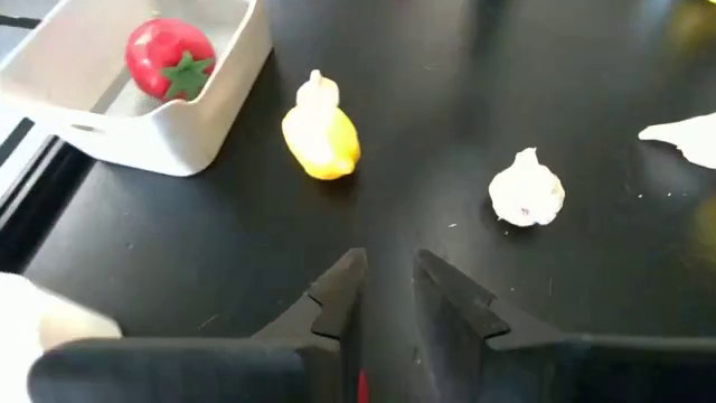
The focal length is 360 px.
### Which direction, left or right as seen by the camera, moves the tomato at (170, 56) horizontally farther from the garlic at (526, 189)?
left

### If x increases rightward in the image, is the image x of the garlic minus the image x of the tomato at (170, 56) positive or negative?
positive

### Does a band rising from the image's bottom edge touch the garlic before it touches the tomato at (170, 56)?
yes

